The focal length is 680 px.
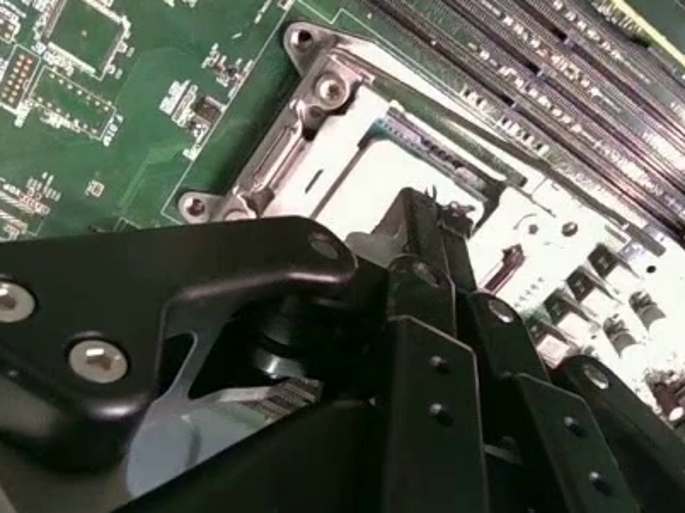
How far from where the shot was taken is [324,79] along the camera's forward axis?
0.557 feet

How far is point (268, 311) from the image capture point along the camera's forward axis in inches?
4.20

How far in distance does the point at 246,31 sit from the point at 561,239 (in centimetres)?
10.7

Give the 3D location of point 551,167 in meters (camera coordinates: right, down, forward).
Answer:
(0.059, -0.025, 0.188)

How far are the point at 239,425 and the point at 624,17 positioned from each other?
6.72 inches

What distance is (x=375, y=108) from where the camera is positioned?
173 mm

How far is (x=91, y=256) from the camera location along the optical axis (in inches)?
3.41

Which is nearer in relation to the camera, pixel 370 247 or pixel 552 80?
pixel 370 247

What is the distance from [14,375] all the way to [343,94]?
0.400ft

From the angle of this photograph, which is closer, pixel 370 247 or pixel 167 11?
pixel 370 247

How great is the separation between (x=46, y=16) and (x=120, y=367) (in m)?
0.130

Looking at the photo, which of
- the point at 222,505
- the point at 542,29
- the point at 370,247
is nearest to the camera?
the point at 222,505

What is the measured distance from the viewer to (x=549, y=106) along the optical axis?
7.00 inches

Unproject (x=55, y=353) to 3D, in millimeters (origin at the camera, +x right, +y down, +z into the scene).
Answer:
(-30, 10, 71)

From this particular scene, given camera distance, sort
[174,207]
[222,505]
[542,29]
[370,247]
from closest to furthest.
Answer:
[222,505] → [370,247] → [542,29] → [174,207]

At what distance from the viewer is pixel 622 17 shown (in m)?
0.167

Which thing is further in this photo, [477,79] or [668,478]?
[477,79]

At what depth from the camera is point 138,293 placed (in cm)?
8.4

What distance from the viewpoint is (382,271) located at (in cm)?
12.3

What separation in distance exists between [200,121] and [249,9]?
33 mm

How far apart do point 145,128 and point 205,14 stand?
0.114 ft

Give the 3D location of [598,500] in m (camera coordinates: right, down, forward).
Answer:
(0.030, 0.029, 0.077)

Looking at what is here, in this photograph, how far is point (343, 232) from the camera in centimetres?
18.9
